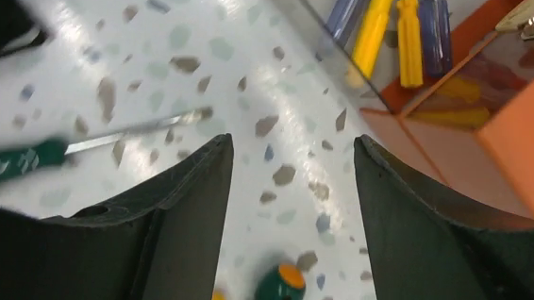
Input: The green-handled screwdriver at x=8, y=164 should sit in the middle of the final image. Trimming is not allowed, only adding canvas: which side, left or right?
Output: Left.
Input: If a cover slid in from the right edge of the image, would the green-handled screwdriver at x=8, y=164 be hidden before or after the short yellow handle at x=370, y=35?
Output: After.
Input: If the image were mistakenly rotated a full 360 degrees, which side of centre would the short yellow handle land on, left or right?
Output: Right.
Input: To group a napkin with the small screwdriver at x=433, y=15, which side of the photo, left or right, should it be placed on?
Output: Right.
